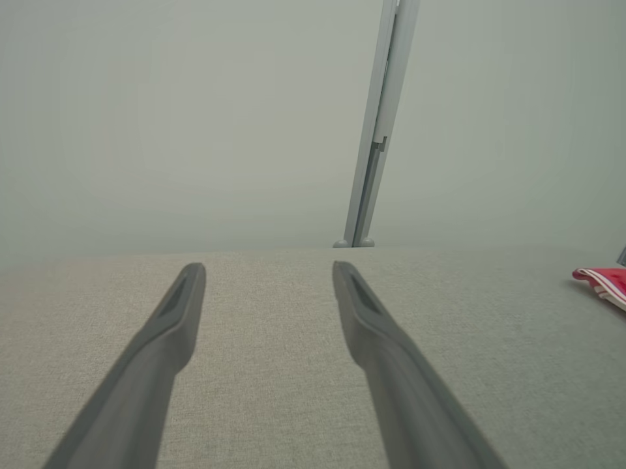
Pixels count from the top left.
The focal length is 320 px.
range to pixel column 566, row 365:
0.34 metres
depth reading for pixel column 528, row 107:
0.83 metres
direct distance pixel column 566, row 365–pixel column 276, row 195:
0.58 metres
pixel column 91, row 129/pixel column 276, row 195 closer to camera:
pixel column 91, row 129
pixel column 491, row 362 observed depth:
0.33 metres
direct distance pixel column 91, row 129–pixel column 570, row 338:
0.82 metres
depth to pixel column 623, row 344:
0.38 metres
